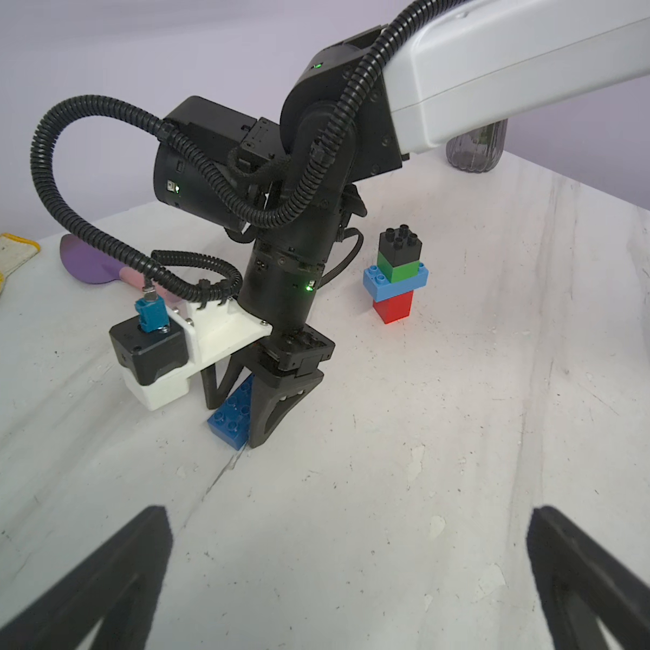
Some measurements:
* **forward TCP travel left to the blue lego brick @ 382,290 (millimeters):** 290
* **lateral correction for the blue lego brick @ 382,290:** right
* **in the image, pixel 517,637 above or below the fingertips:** below
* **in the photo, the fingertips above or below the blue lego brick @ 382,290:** below
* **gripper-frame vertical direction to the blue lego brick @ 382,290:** down
